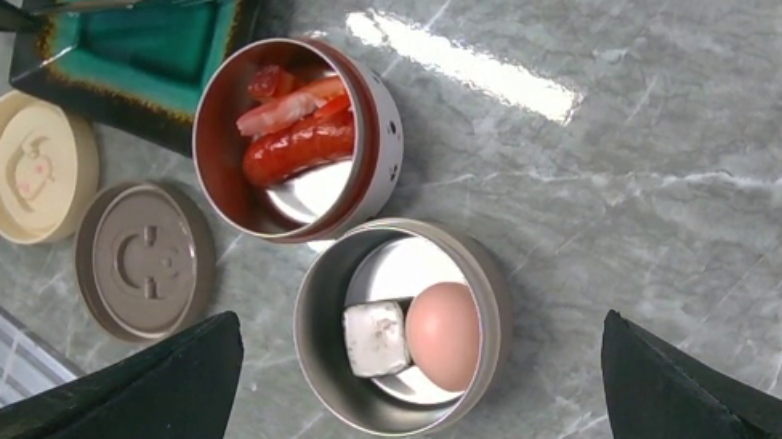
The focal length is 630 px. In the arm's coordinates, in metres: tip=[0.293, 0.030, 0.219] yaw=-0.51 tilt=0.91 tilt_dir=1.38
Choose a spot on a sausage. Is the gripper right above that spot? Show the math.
Sausage: at (316, 141)
Where the gripper would land: (576, 276)
Offset right in the picture ≈ -0.142 m
Offset up in the picture ≈ 0.075 m
Picture right, in the arm's axes = (cos(yaw), sin(yaw)) = (cos(-0.51), sin(-0.51)) = (0.873, -0.488)
Picture up, in the arm's axes = (-sin(yaw), cos(yaw)) = (0.488, 0.873)
Move = offset right × picture right + offset up × picture up = -0.142 × (0.873, -0.488) + 0.075 × (0.488, 0.873) = (-0.087, 0.135) m
New position = tip + move = (0.293, 0.030) + (-0.087, 0.135) = (0.206, 0.165) m
Distance to move = √((-0.087)² + 0.135²) = 0.161 m
Lined up (within 0.02 m)? 0.161 ≥ 0.02, so no
